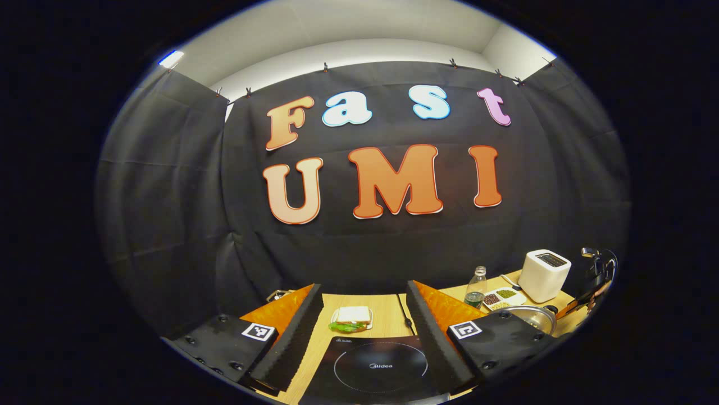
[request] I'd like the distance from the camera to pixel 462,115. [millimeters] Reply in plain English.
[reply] Judging by eye, pixel 462,115 is 607mm from the camera.
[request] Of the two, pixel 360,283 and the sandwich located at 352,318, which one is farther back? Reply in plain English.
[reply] Of pixel 360,283 and the sandwich located at 352,318, the more distant from the viewpoint is pixel 360,283.
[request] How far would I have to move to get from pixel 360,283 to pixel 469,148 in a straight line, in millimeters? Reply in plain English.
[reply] The 3D distance between pixel 360,283 and pixel 469,148 comes to 802mm.
